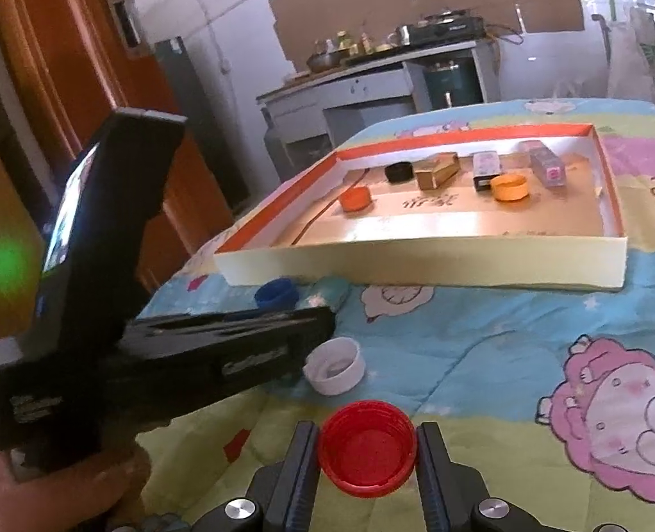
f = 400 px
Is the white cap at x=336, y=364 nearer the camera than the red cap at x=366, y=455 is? nope
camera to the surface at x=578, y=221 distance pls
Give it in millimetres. Roughly 231 mm from the viewpoint.
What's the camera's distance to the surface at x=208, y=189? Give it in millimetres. 463 mm or so.
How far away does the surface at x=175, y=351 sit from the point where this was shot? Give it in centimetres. 11 cm from the camera.
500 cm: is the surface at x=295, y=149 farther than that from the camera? nope
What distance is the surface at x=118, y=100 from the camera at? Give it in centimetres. 36 cm from the camera.
